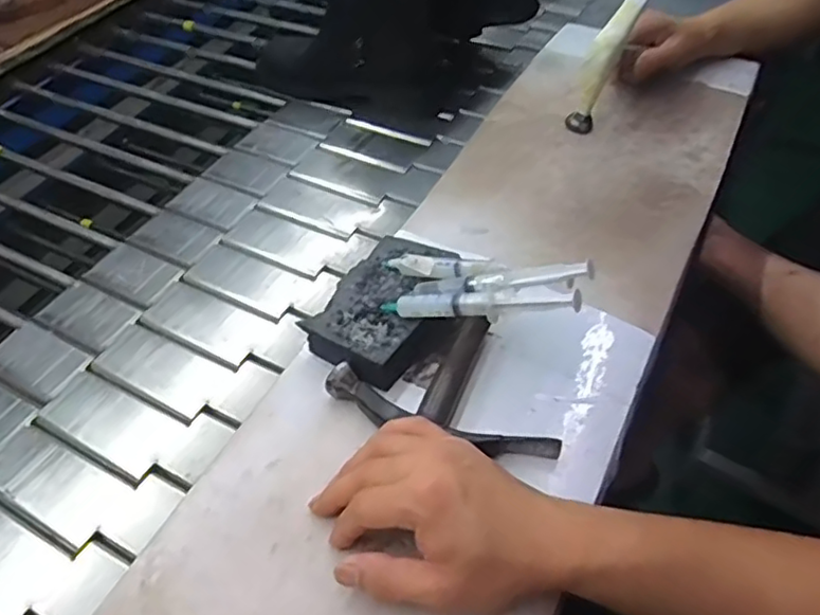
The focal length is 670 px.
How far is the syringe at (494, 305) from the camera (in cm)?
48.6
